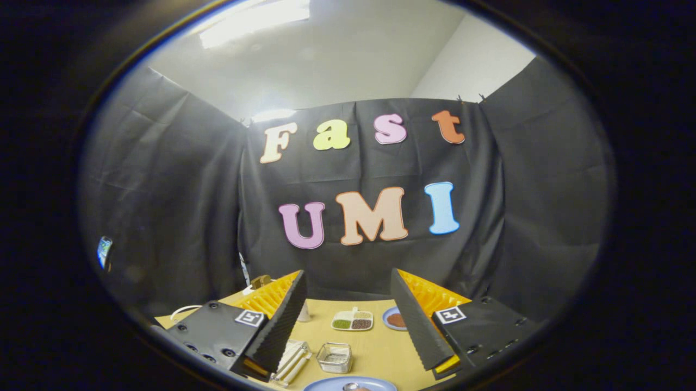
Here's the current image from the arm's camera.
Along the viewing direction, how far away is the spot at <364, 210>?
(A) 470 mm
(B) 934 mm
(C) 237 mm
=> (B)
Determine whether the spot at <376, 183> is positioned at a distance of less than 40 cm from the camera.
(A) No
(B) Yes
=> (A)
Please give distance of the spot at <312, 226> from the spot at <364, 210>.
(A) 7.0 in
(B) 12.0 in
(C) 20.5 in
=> (B)
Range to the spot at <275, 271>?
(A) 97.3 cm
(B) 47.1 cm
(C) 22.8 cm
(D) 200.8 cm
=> (A)
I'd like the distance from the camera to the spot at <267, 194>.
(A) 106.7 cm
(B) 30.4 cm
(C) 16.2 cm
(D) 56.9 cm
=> (A)
